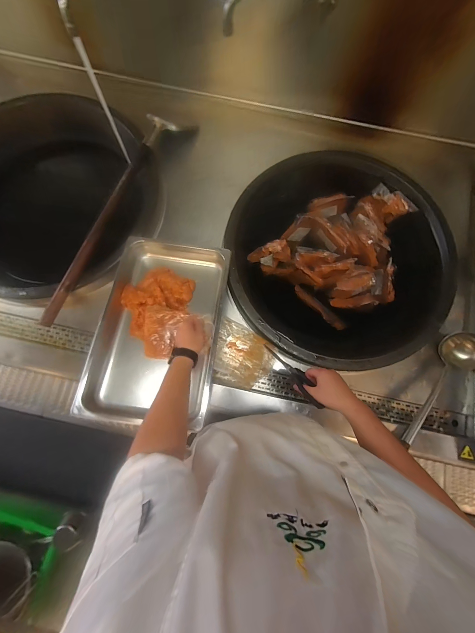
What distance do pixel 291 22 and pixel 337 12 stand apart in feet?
0.486

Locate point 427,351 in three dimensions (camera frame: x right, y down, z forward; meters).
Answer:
(0.623, 0.114, 0.809)

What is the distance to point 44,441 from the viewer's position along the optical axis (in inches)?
67.51

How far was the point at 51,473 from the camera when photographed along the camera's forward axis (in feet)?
5.516

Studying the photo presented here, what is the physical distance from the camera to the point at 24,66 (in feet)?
3.257

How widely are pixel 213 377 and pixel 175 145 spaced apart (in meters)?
0.866

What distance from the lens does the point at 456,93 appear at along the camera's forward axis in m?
0.868

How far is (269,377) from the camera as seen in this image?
30.45 inches

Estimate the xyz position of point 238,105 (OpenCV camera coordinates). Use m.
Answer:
(0.002, -0.857, 1.000)

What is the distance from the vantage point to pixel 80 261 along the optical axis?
0.741 meters

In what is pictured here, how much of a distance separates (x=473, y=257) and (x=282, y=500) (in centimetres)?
107.8

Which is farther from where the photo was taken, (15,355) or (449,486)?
(449,486)

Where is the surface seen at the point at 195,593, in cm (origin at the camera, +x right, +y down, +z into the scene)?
(-2.8, 18.9, 16.8)

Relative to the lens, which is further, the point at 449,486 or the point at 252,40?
the point at 449,486

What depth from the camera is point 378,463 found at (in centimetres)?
36.5

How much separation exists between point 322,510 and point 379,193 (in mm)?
970

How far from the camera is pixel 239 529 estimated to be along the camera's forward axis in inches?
8.87

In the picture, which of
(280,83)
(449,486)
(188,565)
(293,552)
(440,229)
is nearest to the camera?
(188,565)

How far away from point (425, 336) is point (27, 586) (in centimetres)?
167.9

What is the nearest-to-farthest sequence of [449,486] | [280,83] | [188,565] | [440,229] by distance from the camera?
[188,565], [440,229], [280,83], [449,486]

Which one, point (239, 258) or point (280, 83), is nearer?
point (239, 258)

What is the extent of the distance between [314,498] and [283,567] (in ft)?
0.366

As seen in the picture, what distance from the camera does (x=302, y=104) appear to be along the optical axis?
1.021 meters
